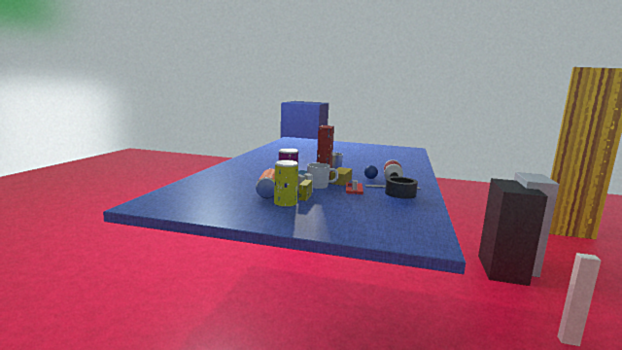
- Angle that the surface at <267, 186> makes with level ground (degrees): 90
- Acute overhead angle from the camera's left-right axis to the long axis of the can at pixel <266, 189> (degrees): 88
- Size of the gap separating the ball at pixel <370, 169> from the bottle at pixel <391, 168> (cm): 2.2
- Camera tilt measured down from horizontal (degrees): 14
